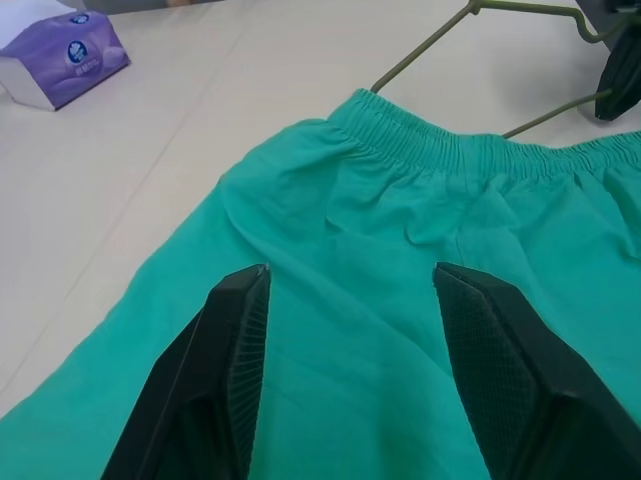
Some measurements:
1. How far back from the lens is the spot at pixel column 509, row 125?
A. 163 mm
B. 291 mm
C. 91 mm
B.
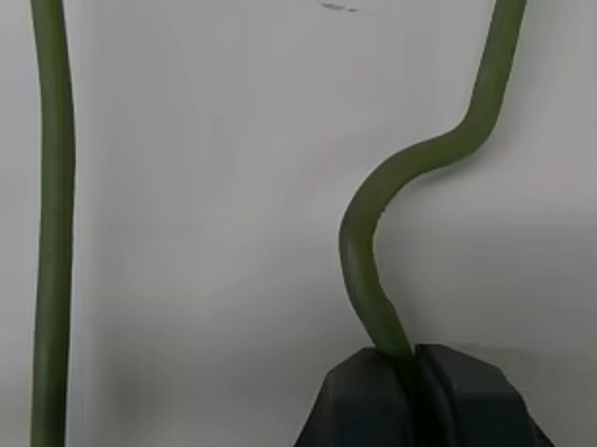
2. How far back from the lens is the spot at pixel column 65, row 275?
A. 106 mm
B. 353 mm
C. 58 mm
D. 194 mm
A.
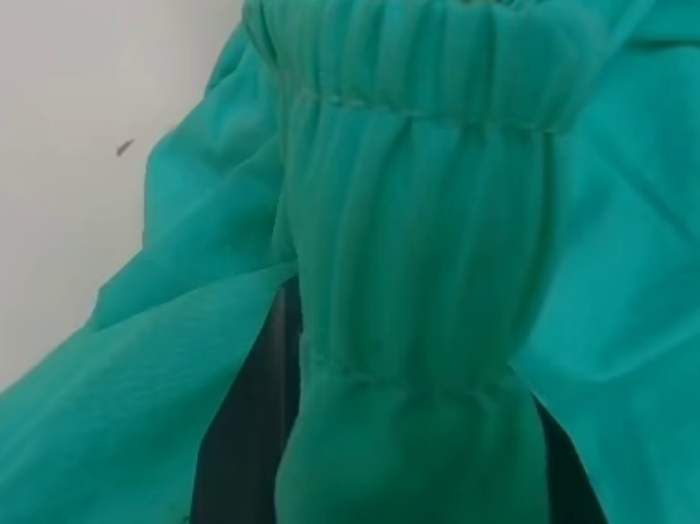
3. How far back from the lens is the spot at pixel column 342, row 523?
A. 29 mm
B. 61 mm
B.
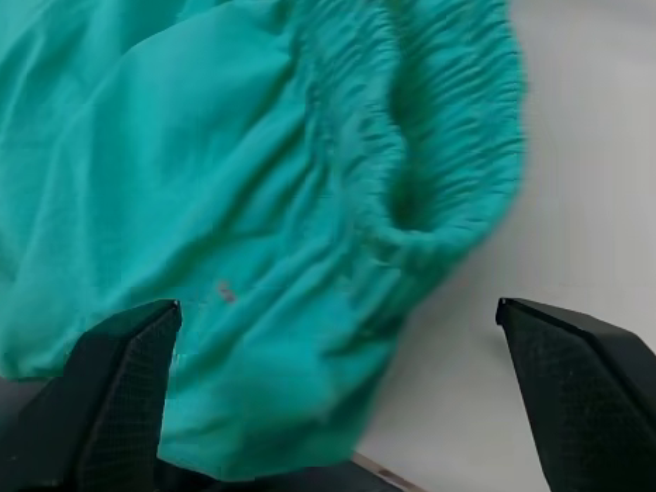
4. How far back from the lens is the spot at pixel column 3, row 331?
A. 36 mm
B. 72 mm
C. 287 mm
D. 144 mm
D.
